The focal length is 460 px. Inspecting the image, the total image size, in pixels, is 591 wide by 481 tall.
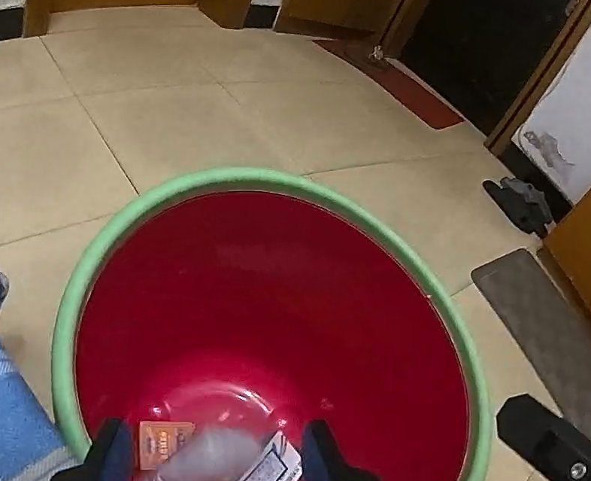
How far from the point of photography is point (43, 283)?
0.770 metres

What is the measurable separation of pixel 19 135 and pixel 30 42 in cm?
59.1

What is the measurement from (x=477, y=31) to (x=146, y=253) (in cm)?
250.1

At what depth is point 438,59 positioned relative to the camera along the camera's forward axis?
241.4cm

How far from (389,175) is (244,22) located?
1.064 meters

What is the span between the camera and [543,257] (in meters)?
1.632

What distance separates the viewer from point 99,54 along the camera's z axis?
1406 mm

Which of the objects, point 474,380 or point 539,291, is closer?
point 474,380

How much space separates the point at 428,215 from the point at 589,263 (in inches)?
25.82

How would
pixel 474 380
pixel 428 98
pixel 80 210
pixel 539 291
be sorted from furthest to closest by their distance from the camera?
pixel 428 98 > pixel 539 291 > pixel 80 210 > pixel 474 380

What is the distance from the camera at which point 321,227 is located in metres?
0.315

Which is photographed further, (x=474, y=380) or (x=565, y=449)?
(x=474, y=380)

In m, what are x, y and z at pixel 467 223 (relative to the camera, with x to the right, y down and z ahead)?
(0.598, -0.072, 1.534)

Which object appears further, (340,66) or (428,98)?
(428,98)

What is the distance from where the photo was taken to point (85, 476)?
0.254ft

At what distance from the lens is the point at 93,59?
137.4 centimetres

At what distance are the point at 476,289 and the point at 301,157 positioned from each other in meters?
0.643

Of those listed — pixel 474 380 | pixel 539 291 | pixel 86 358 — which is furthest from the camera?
pixel 539 291

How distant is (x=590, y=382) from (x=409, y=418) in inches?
52.84

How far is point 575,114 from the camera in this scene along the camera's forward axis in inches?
71.25

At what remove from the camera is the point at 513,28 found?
203.8 centimetres

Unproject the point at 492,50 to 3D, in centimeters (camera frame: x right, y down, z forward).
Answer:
(106.8, -102.6, 216.1)

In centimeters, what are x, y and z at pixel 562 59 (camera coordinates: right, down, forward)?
(125.9, -87.5, 177.5)
